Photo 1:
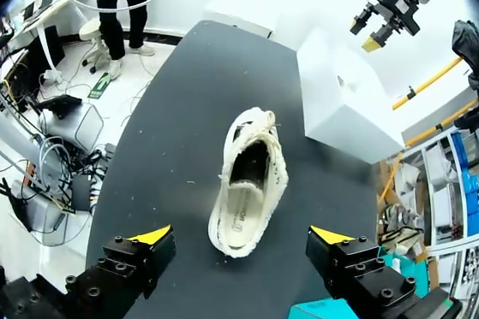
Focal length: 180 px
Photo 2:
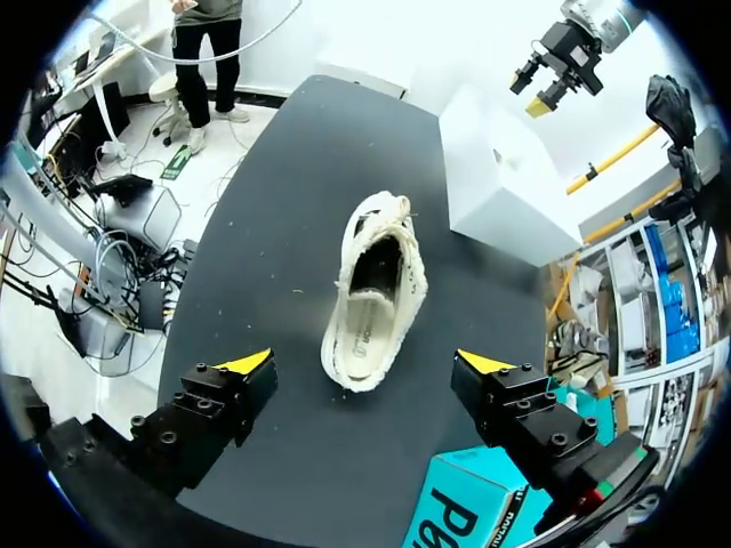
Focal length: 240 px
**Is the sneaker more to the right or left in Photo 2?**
left

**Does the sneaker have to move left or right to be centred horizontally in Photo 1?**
right

